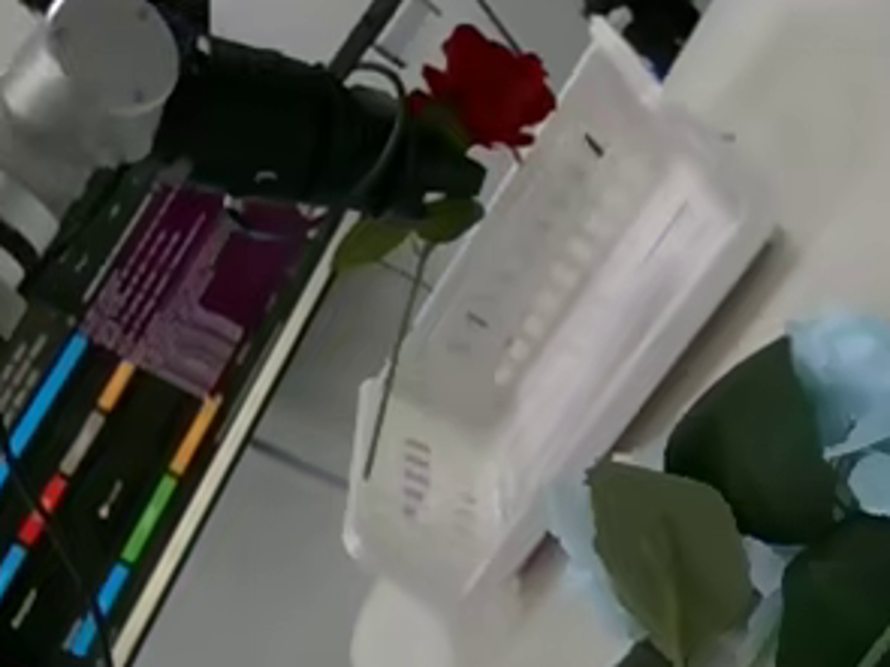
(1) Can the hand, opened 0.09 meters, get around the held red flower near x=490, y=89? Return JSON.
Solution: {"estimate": true}
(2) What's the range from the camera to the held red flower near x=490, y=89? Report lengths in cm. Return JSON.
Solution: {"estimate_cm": 74.4}
